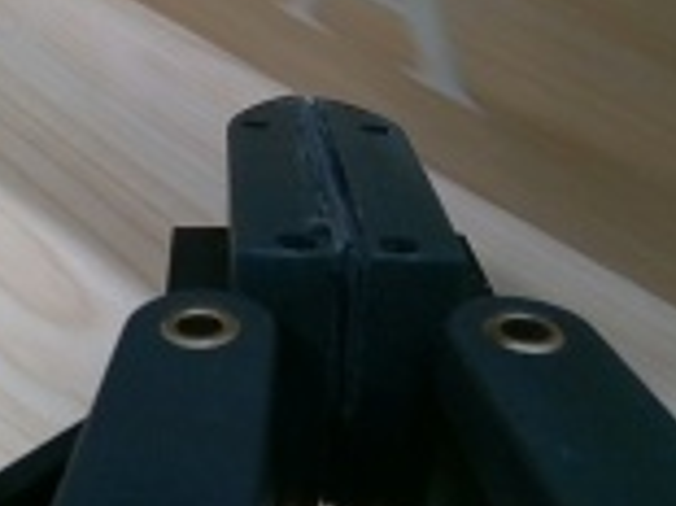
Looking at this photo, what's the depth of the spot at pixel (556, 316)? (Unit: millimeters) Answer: 78 millimeters
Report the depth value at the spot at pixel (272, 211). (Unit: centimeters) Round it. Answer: 9 centimeters
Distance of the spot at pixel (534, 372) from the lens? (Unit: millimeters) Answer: 71 millimeters
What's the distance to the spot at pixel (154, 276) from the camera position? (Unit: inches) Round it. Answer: 5 inches
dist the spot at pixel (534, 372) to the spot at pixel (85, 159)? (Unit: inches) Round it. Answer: 4 inches
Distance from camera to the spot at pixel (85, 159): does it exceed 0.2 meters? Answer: no
